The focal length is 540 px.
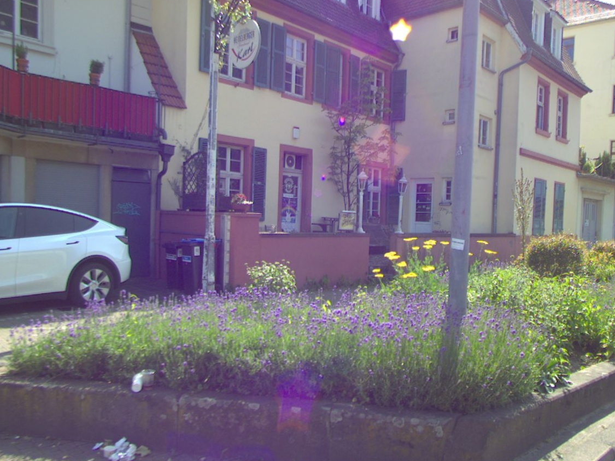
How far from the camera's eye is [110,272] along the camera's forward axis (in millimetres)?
8921

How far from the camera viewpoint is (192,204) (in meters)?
11.5

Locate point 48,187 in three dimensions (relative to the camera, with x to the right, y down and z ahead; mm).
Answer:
(-5106, -826, 10599)

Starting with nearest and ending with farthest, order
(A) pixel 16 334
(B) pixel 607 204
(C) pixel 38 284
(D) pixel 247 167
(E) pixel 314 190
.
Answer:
(A) pixel 16 334 → (C) pixel 38 284 → (D) pixel 247 167 → (E) pixel 314 190 → (B) pixel 607 204

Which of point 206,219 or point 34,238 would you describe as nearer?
point 34,238

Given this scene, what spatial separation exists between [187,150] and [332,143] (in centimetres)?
565

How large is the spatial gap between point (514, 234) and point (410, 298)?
48.1 ft

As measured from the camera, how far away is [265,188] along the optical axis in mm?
14447

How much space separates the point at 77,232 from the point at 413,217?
12.2 m

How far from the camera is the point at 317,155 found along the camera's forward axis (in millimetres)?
16014

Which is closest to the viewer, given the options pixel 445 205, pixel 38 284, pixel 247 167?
pixel 38 284

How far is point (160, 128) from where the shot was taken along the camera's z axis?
38.9 feet

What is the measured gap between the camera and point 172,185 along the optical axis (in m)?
12.2

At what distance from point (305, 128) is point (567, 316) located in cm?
1133

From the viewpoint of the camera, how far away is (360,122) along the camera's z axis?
1533 cm

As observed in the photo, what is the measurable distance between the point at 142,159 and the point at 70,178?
1573mm

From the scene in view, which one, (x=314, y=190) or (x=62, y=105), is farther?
(x=314, y=190)

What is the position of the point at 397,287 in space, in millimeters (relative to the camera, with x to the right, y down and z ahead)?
(904, 558, 5499)

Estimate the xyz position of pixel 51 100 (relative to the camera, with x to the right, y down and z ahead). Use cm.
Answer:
(-487, -238, 1024)

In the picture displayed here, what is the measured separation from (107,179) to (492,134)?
1293 centimetres

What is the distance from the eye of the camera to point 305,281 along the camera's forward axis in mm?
11613

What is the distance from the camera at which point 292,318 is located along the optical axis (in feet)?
28.0

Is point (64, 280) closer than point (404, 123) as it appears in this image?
Yes
